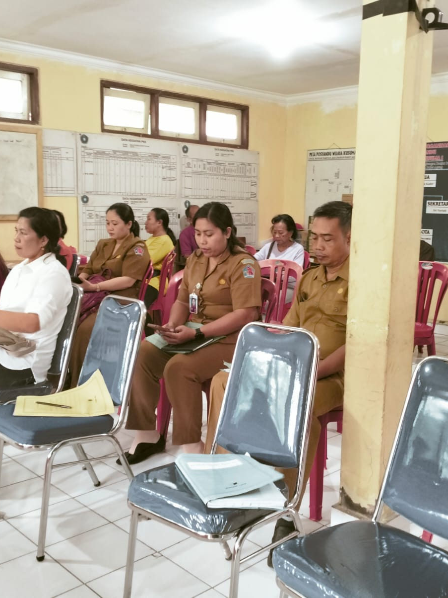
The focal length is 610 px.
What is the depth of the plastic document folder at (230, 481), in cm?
168.8
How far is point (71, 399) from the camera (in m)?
2.268
